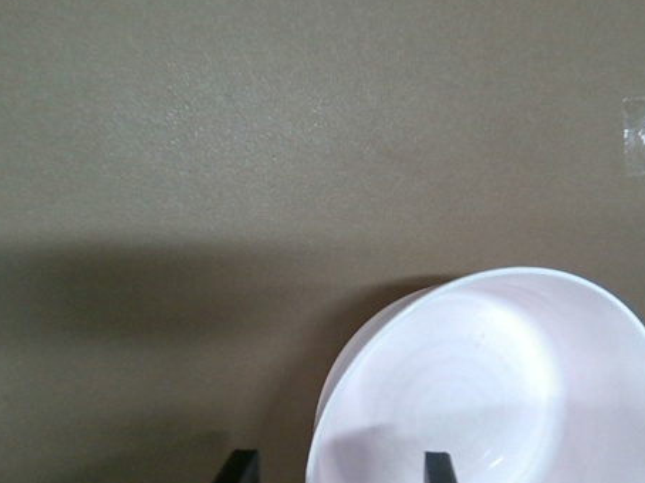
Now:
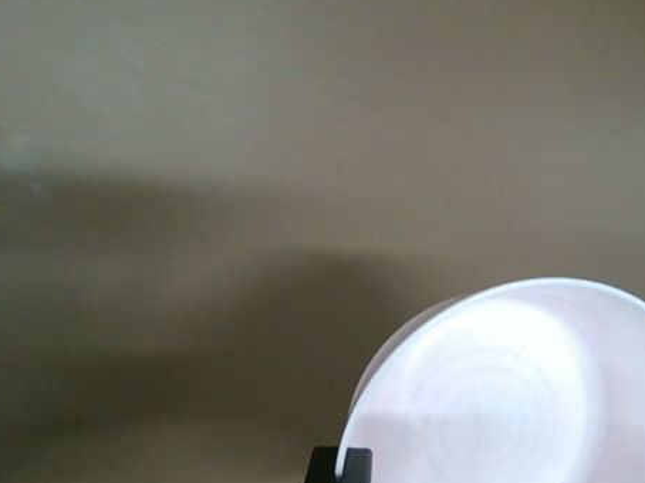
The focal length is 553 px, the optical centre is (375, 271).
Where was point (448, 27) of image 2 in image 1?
out of view
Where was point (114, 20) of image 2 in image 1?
out of view
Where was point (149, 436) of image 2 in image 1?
out of view
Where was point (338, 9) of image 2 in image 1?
out of view
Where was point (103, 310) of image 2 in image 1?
out of view
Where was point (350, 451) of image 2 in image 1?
on the gripper
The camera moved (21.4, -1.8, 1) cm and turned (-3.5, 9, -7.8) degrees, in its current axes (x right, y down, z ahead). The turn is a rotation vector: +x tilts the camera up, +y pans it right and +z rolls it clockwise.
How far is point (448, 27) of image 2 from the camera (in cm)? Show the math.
Match in image 1: out of view, so can't triangulate
Estimated depth: about 26.4 cm
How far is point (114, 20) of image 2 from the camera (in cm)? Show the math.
Match in image 1: out of view, so can't triangulate
Estimated depth: about 20.8 cm
